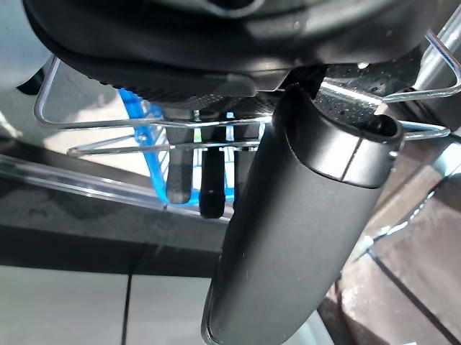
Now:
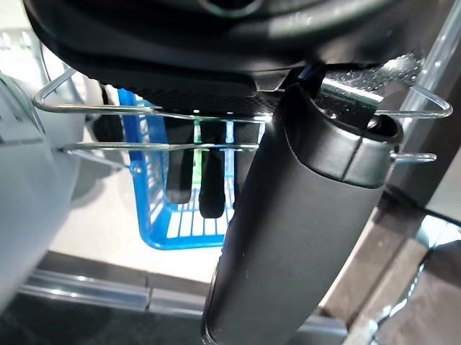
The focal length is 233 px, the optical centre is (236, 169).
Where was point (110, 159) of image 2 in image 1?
hidden
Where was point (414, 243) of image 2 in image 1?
[430, 170]
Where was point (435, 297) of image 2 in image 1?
[437, 222]
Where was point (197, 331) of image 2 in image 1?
[209, 230]
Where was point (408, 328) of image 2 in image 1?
[403, 245]
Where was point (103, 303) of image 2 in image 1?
[125, 201]
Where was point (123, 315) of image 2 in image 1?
[144, 212]
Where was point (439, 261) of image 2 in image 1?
[451, 190]
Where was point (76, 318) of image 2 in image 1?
[104, 212]
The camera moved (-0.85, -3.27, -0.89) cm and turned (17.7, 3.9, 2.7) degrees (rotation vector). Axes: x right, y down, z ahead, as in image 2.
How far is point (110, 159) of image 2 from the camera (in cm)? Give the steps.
Match in image 1: hidden, so can't triangulate
Depth ≈ 49.7 cm
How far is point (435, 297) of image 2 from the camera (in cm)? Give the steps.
Match in image 1: (437, 222)
Lens distortion: small
Corrected for the turn = (437, 222) rotated by (-17.7, -3.9, -2.7) degrees = (436, 290)
Parallax in y = 290 − 297 = -7 px, too small to triangulate
Depth ≈ 75.5 cm
